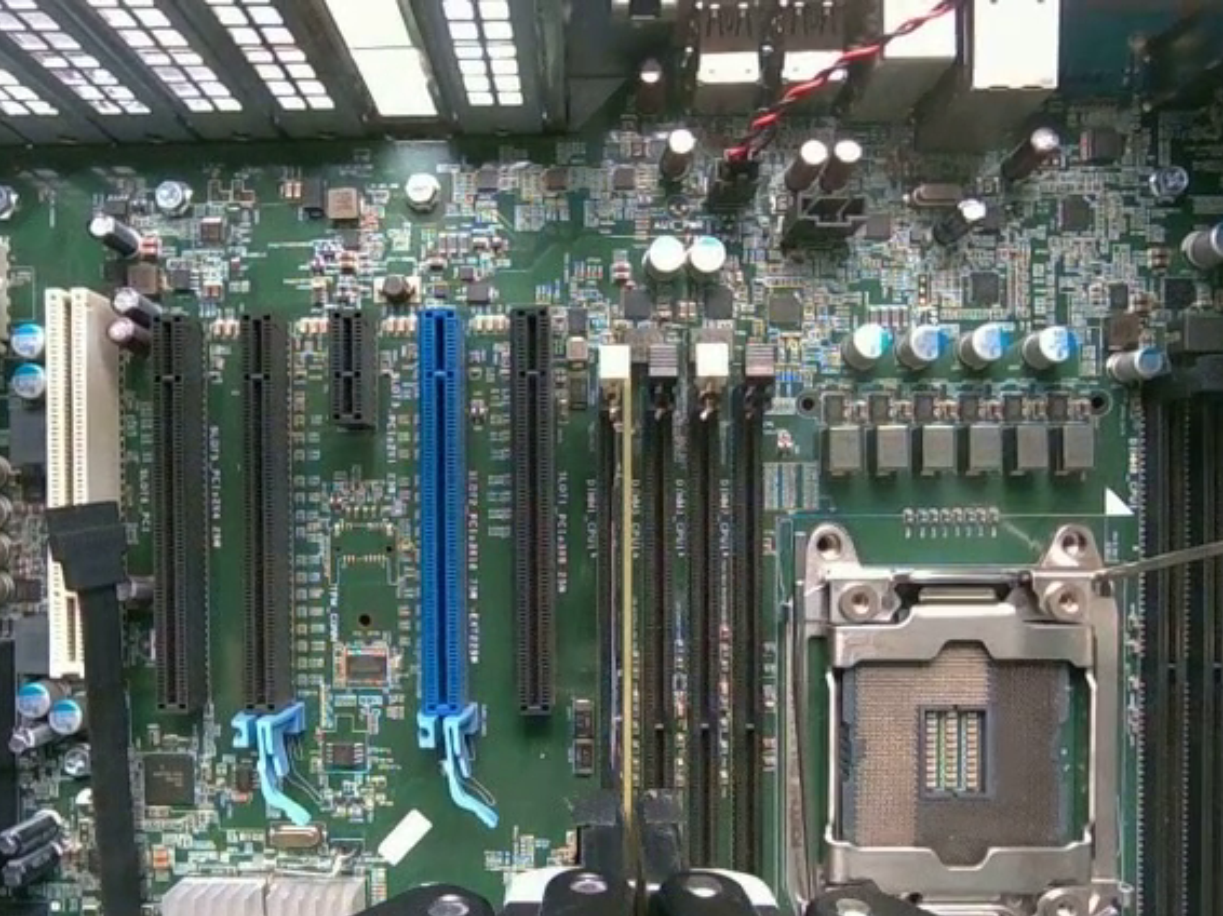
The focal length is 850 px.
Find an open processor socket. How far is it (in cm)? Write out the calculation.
Pixel: (949, 746)
Endpoints: (828, 748), (1117, 739)
Size in pixels = sqrt((1117 - 828)**2 + (748 - 739)**2) = 289 px
Physical size ~ 6.7 cm
Depth = focal length * physical size / size in pixels = 850 * 6.7 / 289 = 19.7 cm
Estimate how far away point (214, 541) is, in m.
0.20
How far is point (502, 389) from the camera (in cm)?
19.8
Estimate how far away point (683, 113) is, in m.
0.20
